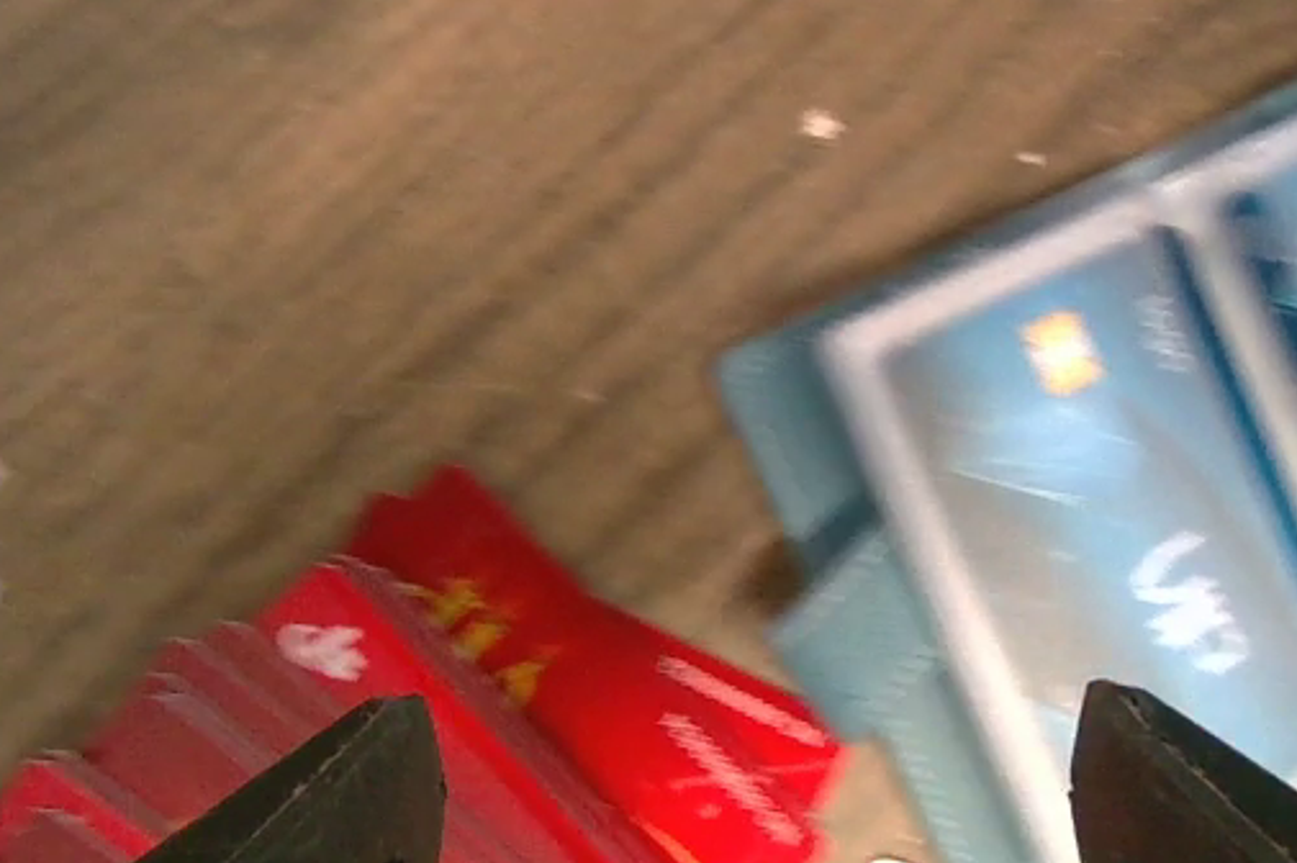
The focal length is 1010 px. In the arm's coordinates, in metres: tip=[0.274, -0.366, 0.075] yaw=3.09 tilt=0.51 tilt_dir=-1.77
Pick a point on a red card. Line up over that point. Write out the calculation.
Red card: pixel (340, 622)
Going straight down, the gripper lands at: (724, 634)
Offset right in the picture ≈ -0.056 m
Offset up in the picture ≈ 0.004 m
Picture right, in the arm's axes = (cos(yaw), sin(yaw)) = (cos(3.09), sin(3.09)) = (-0.999, 0.052)
Picture up, in the arm's axes = (-sin(yaw), cos(yaw)) = (-0.052, -0.999)
Move = offset right × picture right + offset up × picture up = -0.056 × (-0.999, 0.052) + 0.004 × (-0.052, -0.999) = (0.056, -0.007) m
Target = tip + move = (0.274, -0.366) + (0.056, -0.007) = (0.330, -0.373) m
Length of the move = √(0.056² + (-0.007)²) = 0.056 m
Already lined up (within 0.02 m)? 0.056 ≥ 0.02, so no
